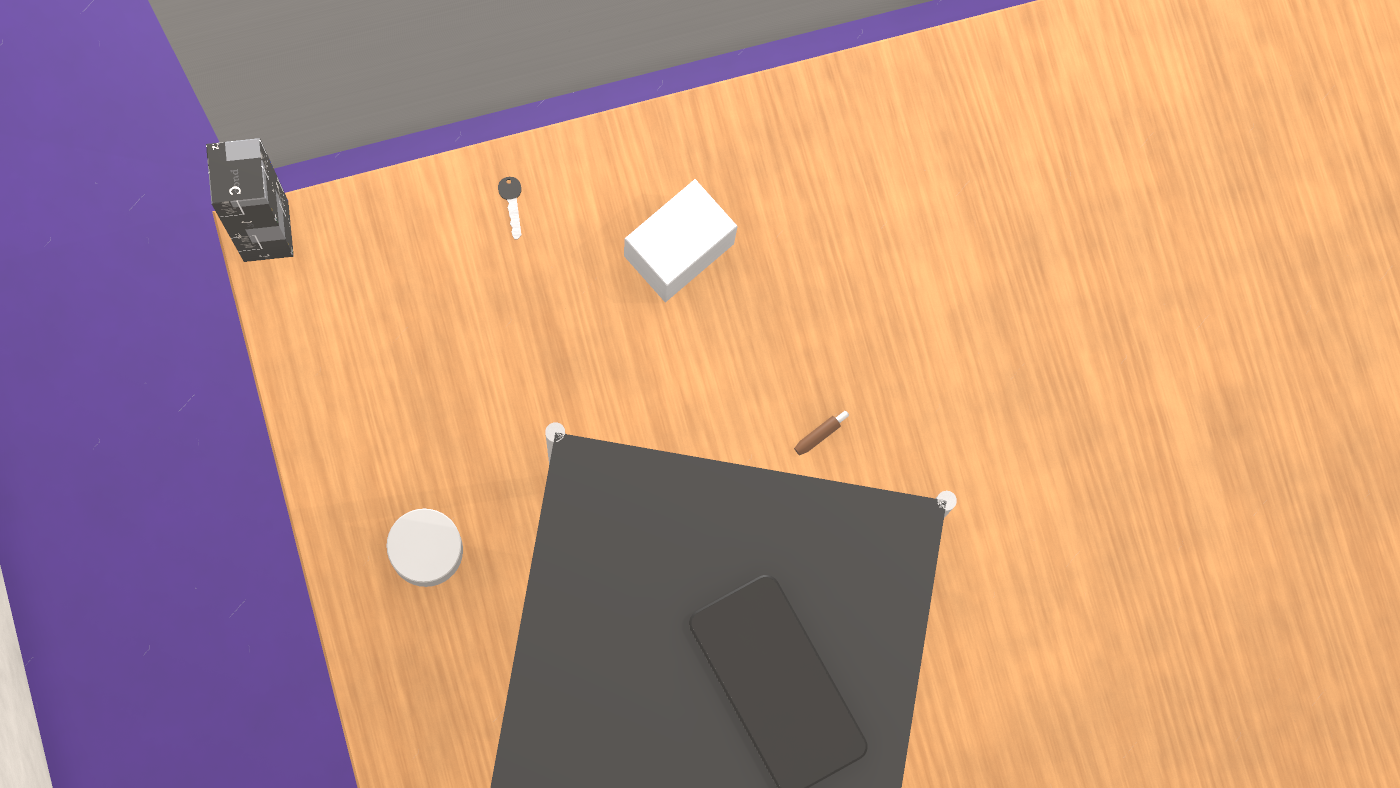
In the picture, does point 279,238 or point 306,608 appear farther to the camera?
point 306,608

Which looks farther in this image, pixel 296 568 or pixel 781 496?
pixel 296 568

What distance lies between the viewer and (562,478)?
2.032 metres

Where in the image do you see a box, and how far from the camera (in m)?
(249, 199), 2.111 m

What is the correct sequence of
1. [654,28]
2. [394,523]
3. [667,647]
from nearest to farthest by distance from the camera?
[667,647] → [394,523] → [654,28]

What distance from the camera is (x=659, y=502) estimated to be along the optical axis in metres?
2.031

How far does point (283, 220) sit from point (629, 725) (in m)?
0.518

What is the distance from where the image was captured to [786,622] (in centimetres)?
201.1

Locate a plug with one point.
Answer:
(820,433)

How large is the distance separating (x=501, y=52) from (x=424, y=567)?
709 millimetres

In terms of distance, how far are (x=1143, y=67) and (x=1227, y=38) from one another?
0.075 m

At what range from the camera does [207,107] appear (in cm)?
268.4

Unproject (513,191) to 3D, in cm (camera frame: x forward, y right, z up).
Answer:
(231.6, -15.1, 16.3)

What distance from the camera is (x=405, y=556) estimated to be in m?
2.232

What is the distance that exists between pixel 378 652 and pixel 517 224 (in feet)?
1.183

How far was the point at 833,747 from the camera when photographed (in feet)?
6.553

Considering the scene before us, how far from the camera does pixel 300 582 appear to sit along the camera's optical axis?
2872mm

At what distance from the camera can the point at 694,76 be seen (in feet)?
9.766

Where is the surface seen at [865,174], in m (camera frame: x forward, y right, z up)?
(2.331, 0.135, 0.178)
